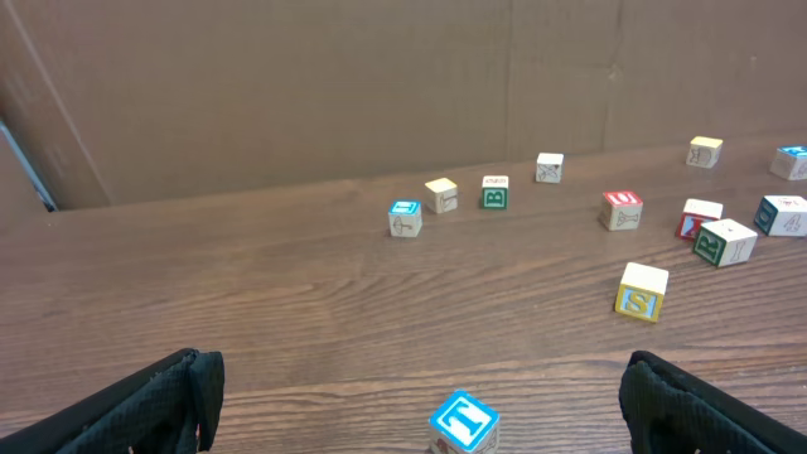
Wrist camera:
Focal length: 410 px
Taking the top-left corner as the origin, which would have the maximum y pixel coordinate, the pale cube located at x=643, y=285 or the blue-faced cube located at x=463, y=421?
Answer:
the blue-faced cube
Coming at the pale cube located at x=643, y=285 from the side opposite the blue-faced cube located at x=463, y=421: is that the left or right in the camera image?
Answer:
right
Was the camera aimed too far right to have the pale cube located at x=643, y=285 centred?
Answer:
no
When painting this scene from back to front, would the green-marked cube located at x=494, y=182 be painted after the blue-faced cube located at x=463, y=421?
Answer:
no
